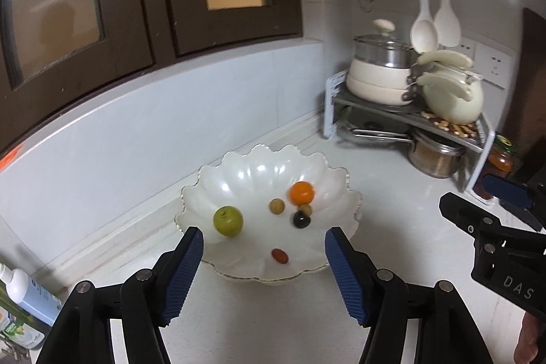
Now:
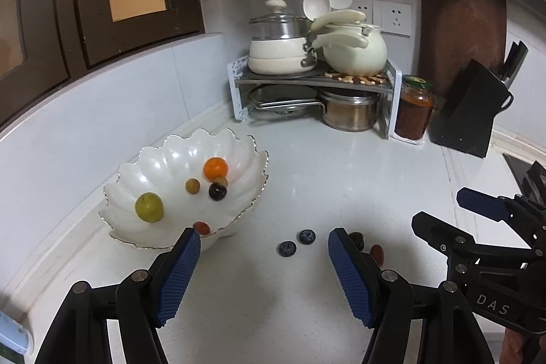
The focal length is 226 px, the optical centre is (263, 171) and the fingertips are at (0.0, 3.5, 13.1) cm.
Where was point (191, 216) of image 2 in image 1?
[269, 240]
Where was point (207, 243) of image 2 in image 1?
[287, 274]
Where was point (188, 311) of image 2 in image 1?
[244, 336]
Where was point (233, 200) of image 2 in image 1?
[316, 233]
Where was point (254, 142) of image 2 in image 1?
[347, 177]
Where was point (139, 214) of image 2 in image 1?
[216, 226]
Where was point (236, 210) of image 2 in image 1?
[318, 245]
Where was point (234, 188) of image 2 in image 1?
[318, 219]
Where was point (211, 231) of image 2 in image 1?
[289, 261]
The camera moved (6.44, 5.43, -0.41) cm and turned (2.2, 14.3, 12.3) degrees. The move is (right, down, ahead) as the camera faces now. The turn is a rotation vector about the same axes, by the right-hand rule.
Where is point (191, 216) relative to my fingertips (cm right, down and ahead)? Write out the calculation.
In image 1: (269, 240)
Lens distortion: too large to triangulate
Depth by eye: about 34.6 cm
Right of the camera: about -11.7 cm
Down from the camera: about 7.1 cm
Offset = (right, down, depth) - fingertips = (-11.7, 7.1, 34.6) - (0.0, 3.5, 13.1) = (-11.7, 3.6, 21.5) cm
Would closing now pinch that exact spot? no
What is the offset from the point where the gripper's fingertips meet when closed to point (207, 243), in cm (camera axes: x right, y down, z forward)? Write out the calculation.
In image 1: (287, 274)
Lens distortion: too large to triangulate
Depth by eye: about 26.0 cm
Right of the camera: about -6.8 cm
Down from the camera: about 8.8 cm
Offset = (right, down, depth) - fingertips = (-6.8, 8.8, 26.0) - (0.0, 3.5, 13.1) = (-6.8, 5.3, 12.9) cm
Would closing now pinch that exact spot? no
